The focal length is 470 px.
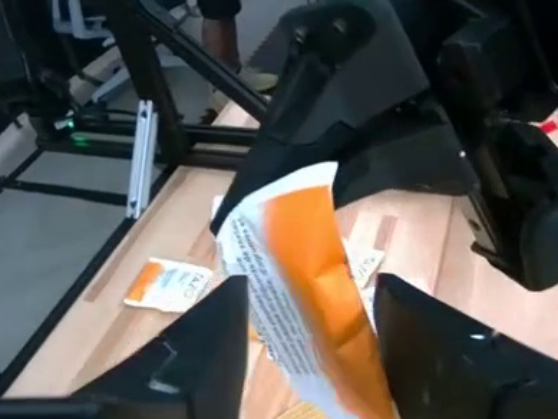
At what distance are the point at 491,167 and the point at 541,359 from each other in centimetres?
10.1

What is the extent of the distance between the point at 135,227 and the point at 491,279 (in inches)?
16.37

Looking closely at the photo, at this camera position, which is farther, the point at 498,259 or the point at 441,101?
the point at 498,259

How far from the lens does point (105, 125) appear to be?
2.502ft

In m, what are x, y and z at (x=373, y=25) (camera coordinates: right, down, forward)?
(0.024, -0.046, 0.117)

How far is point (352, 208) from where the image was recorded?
55.0 cm

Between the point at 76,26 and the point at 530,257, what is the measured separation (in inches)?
97.99

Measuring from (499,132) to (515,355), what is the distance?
0.103 metres

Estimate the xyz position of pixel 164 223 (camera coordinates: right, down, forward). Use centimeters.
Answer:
(-14.5, 1.7, 58.8)

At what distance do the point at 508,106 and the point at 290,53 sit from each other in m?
0.069

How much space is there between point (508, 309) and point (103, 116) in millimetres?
655

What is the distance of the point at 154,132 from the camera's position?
618 millimetres

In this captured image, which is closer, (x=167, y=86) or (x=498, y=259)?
(x=498, y=259)

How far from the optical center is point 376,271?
47.6 centimetres

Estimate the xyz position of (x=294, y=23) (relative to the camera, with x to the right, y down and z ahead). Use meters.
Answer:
(0.005, -0.057, 0.144)

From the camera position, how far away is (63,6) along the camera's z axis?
2186 millimetres

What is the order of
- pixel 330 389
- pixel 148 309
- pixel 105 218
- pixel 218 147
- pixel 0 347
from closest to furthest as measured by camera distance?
pixel 330 389 → pixel 148 309 → pixel 218 147 → pixel 0 347 → pixel 105 218

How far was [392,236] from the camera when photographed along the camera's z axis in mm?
506

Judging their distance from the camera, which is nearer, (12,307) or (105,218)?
(12,307)

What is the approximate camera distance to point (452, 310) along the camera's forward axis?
8.4 centimetres

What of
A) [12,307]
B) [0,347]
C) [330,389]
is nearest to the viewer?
[330,389]

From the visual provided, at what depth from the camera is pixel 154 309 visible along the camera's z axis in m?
0.492

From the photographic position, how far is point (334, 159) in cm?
14.3
